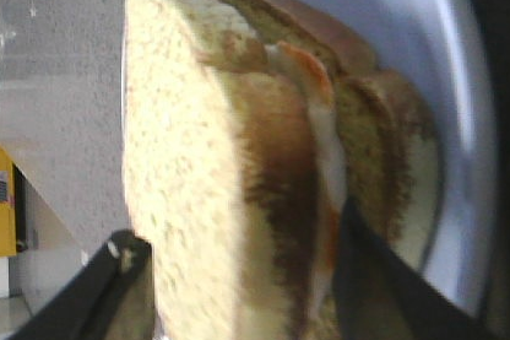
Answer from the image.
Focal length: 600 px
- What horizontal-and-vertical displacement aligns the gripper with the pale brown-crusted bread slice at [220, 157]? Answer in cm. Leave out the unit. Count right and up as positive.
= [-0.5, 1.5]
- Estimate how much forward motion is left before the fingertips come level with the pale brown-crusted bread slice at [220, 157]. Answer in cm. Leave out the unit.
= 2.1
